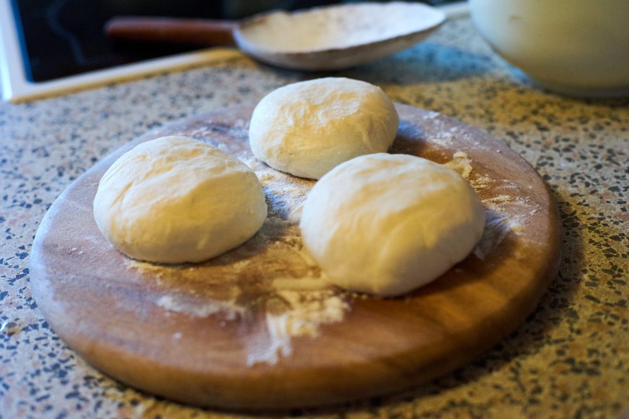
Query: Estimate, in the real 3D scene, the distance from the spot at pixel 369,189 to the dough ball @ 390,222. [cm] Roughly is fine. Number only.
Result: 3
Query: What's the z-distance of the spot at pixel 110,303 from the camera? [cm] Roughly is fine. Number only.
Result: 48
Query: What's the range from the camera to the dough ball @ 390,222? [cm] Roughly is fine. Number only.
Result: 46
Query: distance from camera to the spot at pixel 359,124? [cm] Roughly is fine. Number only.
Result: 57
Query: dist the spot at pixel 110,303 to the spot at pixel 359,124? [cm] Roughly is fine. Number only.
Result: 21
Query: Could you estimate how far the spot at pixel 369,189 is from the camera? [cm] Roughly is fine. Number only.
Result: 48
Query: Distance of the spot at pixel 109,330 from the lens? [cm] Roughly is fine. Number only.
Result: 46
